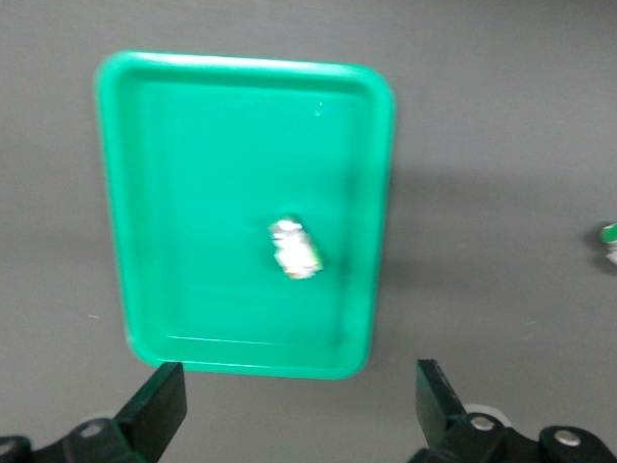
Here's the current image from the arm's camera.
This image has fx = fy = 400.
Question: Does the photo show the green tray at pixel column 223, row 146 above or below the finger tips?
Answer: above

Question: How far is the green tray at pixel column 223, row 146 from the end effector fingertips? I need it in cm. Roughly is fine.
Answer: 29 centimetres

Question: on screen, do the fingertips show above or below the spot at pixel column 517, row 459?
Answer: above

